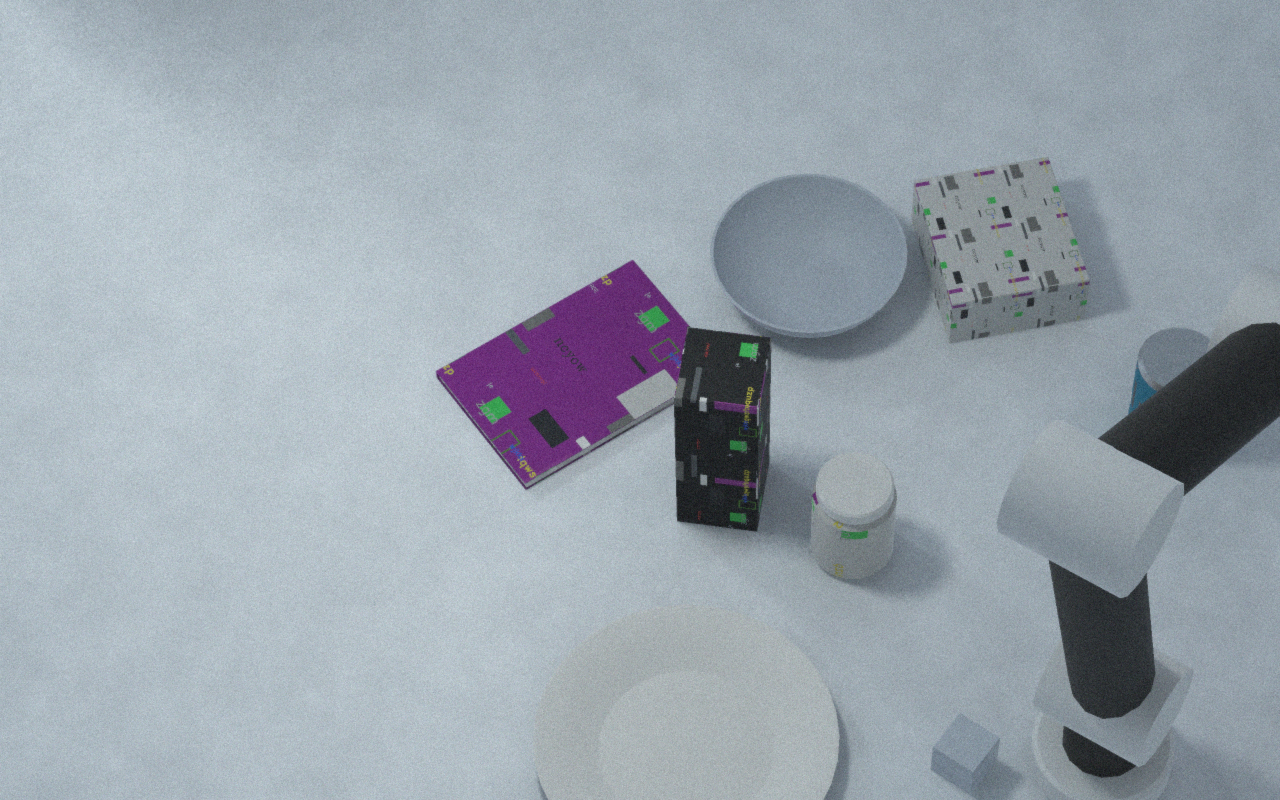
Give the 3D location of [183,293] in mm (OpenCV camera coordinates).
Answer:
(-421, -98, 3199)

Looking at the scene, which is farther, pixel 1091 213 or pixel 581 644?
pixel 1091 213

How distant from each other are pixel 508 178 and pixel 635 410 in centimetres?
29.7

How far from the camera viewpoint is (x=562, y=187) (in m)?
3.257

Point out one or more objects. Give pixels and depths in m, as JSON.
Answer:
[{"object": "jar", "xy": [853, 515], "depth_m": 2.927}, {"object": "box", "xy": [722, 428], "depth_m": 2.913}]

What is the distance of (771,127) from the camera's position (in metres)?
3.291

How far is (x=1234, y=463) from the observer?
3.070m

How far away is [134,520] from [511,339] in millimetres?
377

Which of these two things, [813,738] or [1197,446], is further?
[813,738]

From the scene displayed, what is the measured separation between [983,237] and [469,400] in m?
0.487

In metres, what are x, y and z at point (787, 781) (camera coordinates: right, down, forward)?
(0.123, 0.318, 2.895)

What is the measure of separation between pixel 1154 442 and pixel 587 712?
0.699 metres

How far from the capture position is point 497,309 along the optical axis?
318.1 centimetres

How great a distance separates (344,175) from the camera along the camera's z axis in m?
3.270

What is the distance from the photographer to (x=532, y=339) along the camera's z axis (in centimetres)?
314.7

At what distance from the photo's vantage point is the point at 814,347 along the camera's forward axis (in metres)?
3.149

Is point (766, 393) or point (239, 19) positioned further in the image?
point (239, 19)

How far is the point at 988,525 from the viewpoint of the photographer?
119.70 inches
